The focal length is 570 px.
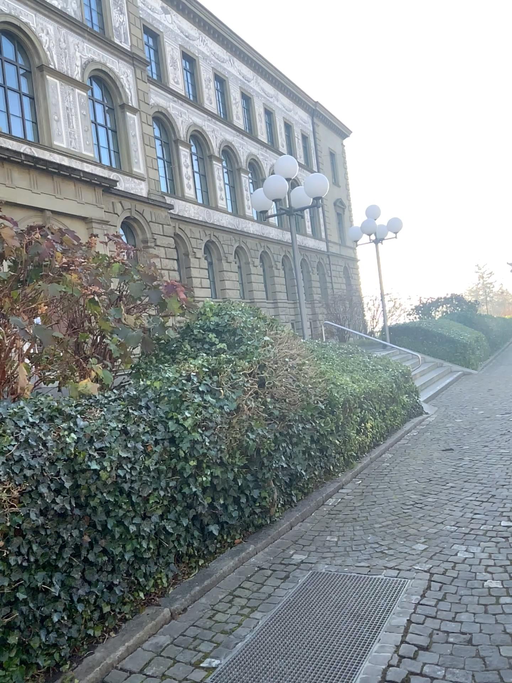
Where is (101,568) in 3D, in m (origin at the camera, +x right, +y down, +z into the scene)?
(-0.84, 1.28, 3.09)

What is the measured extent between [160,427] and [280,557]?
1.25 metres

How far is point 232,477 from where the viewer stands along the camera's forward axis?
442cm

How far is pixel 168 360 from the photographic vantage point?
4578mm

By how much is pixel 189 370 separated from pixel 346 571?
1751 millimetres

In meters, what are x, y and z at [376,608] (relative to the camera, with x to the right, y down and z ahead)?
(0.66, 1.50, 3.09)

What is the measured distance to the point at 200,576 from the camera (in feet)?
11.9

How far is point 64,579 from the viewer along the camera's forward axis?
284 centimetres

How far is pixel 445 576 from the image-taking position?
340 cm

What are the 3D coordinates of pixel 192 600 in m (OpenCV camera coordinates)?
(-0.37, 1.58, 3.36)

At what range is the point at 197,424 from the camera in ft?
13.6

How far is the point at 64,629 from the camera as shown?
9.12ft

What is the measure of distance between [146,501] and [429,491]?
2672 mm

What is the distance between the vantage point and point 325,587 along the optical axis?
3418mm

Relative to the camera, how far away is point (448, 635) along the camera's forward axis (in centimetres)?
278

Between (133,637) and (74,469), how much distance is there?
36.7 inches
